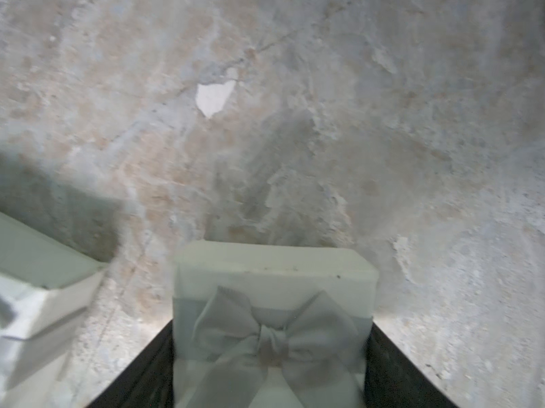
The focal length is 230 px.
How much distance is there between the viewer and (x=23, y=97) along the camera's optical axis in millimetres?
107

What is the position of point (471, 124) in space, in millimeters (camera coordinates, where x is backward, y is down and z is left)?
(-120, -38, -102)

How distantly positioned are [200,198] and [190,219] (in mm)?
11

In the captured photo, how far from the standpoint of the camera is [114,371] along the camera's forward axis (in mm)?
117

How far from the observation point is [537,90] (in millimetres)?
121

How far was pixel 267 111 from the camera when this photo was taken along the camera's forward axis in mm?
114

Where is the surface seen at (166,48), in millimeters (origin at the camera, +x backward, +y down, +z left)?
(-109, -70, 51)

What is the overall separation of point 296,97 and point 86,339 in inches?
6.19

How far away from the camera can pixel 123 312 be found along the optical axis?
0.12 metres

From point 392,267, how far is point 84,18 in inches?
7.51

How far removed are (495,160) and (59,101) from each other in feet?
0.73

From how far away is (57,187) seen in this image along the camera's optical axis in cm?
11.0

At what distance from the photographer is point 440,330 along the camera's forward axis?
126 millimetres

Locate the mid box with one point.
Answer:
(274,275)

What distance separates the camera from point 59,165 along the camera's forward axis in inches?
4.32
